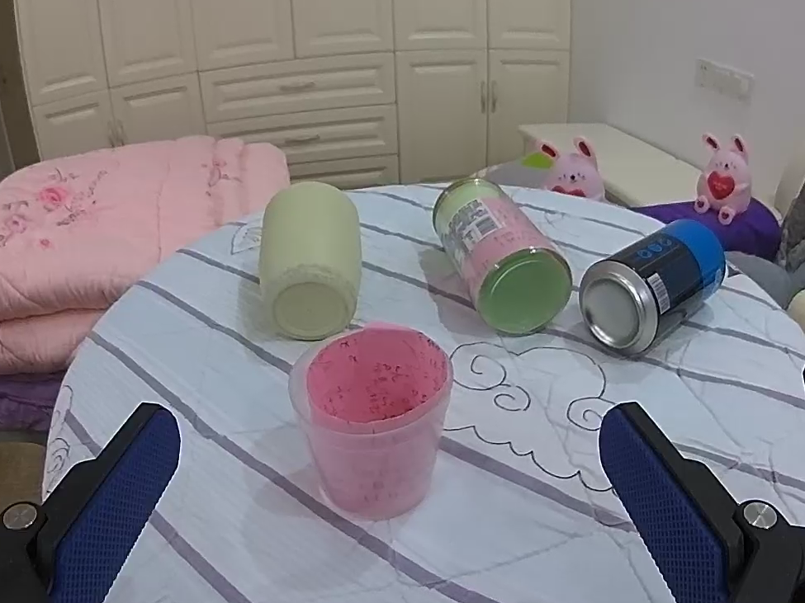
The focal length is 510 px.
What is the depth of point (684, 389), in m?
0.265
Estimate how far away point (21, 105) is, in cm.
268.4
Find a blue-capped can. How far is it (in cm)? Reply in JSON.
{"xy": [654, 288], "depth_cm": 27.5}
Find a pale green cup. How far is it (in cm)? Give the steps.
Pixel: (309, 261)
Endpoints: (258, 260), (362, 260)
Size in pixels = 362 − 258 = 104 px
Real size ≈ 7.0 cm
Depth = focal length × real size / size in pixels = 510 × 7.0 / 104 = 34.3 cm
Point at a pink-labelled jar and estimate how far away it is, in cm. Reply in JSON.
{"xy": [501, 255], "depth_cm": 30.9}
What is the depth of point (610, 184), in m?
1.259
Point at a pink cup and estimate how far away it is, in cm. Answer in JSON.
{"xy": [373, 428], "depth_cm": 18.0}
